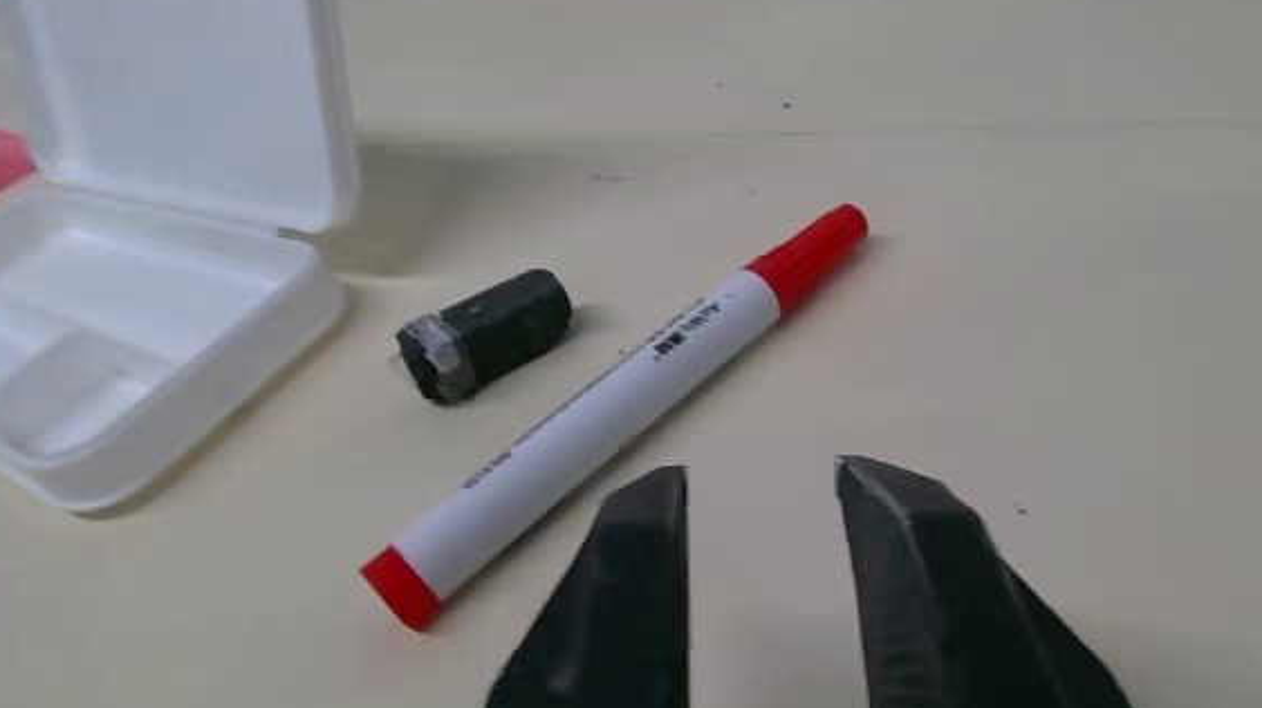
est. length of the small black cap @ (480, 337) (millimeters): 41
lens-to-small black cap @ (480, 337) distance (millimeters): 198
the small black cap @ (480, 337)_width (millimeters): 19
